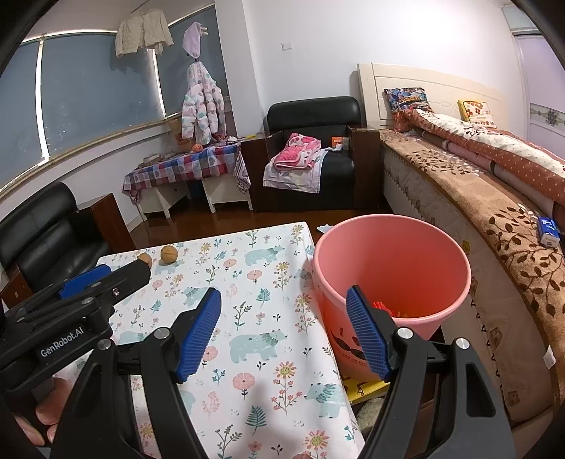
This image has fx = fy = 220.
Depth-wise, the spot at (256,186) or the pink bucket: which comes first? The pink bucket
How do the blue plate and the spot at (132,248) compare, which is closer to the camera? Not in frame
